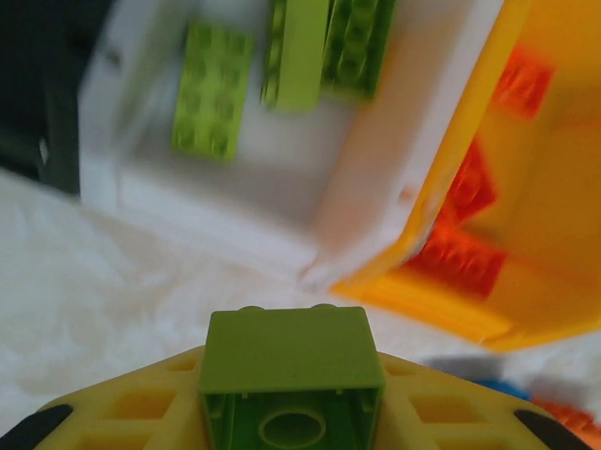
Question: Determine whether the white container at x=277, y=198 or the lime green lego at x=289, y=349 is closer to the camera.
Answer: lime green lego

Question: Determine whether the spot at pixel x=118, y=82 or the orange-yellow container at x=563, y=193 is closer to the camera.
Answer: spot at pixel x=118, y=82

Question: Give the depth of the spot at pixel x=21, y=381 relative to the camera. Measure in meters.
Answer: 0.200

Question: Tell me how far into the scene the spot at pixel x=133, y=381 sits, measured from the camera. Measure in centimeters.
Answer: 7.2

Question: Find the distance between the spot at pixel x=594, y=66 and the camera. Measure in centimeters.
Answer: 21.3

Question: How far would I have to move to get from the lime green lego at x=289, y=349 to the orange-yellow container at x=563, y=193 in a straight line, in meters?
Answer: 0.217

